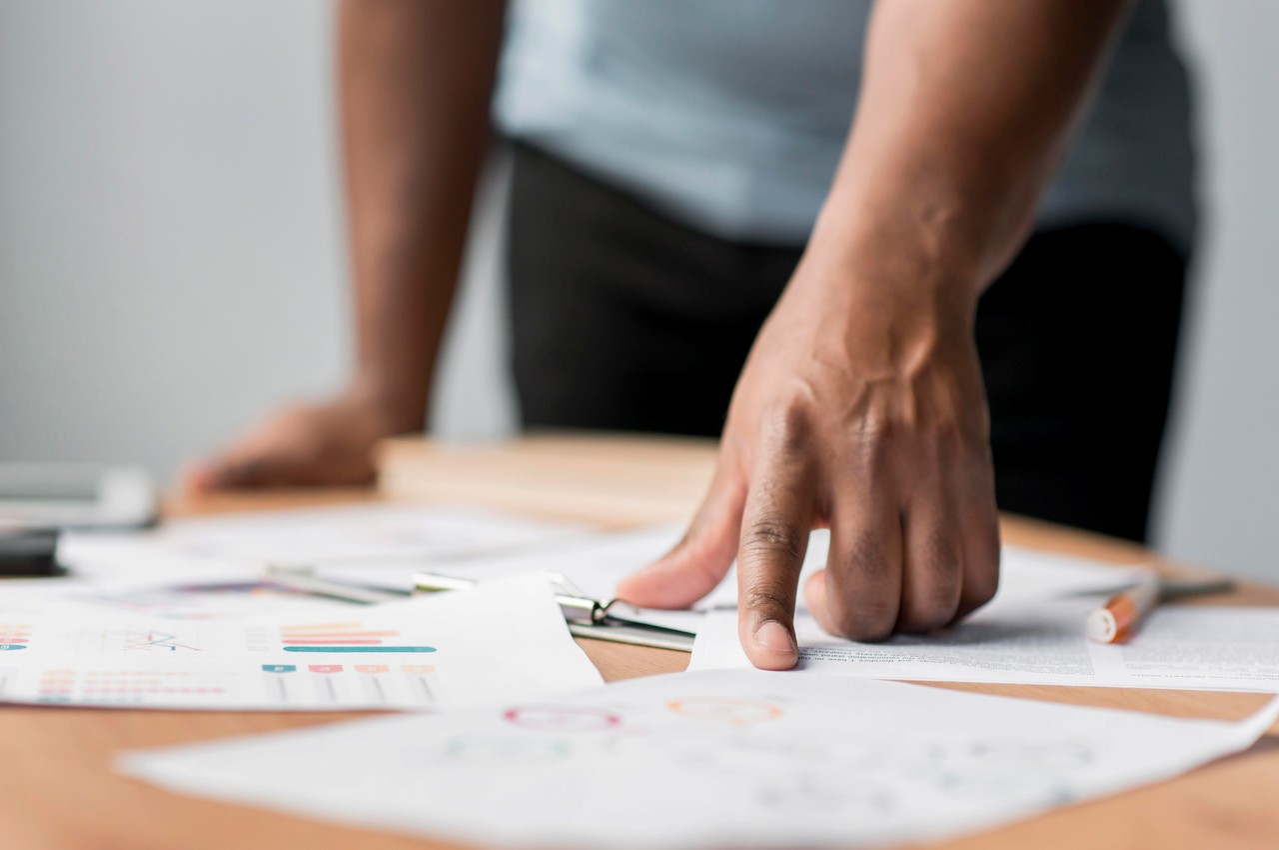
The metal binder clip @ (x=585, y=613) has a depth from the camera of 64 cm.
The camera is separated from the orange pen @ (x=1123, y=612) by 66 cm.
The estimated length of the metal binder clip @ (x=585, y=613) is 10 cm.
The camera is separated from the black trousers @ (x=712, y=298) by 125 cm.
